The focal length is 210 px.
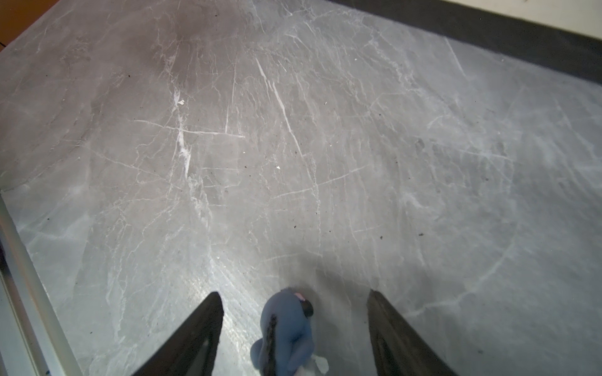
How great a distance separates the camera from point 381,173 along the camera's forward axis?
6.29 inches

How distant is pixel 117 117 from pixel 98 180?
2.83 inches

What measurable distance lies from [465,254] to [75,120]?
40.6 centimetres

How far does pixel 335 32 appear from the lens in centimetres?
21.7

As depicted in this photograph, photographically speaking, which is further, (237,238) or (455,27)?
(455,27)

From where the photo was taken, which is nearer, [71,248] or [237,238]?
[237,238]

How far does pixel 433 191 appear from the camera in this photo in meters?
0.15

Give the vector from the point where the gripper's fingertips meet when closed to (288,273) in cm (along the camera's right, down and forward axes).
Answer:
(-0.5, 0.9, 5.4)

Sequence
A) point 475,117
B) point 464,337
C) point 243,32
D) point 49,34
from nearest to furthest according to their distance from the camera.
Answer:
point 464,337 → point 475,117 → point 243,32 → point 49,34

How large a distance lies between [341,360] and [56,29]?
0.57 meters

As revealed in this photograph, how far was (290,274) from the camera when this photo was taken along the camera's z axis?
14.9cm

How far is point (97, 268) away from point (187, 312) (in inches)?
3.81

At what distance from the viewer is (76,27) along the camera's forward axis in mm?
328

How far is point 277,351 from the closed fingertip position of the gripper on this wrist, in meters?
0.03

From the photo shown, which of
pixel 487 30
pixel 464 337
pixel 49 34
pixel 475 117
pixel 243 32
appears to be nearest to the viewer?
pixel 464 337

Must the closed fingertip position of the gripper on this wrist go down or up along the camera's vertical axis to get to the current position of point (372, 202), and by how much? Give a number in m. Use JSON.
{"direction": "up", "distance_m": 0.038}

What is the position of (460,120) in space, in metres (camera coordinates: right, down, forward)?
(0.127, -0.045, 0.161)

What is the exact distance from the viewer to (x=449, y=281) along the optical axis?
13.0 cm

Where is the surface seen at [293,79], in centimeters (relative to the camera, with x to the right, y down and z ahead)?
(-0.1, -9.5, 20.7)

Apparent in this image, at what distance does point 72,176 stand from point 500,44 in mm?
421

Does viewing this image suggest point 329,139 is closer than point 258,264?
No

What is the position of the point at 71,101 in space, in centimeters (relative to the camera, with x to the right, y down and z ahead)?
(-28.3, -9.7, 26.7)

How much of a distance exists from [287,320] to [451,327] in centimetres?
9.6

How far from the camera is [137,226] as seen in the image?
0.612 ft

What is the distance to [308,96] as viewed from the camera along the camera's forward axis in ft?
0.65

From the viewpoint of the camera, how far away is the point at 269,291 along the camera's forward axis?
5.83 inches

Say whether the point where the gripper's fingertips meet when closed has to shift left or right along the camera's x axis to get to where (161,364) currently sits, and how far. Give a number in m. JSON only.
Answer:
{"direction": "left", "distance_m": 0.038}
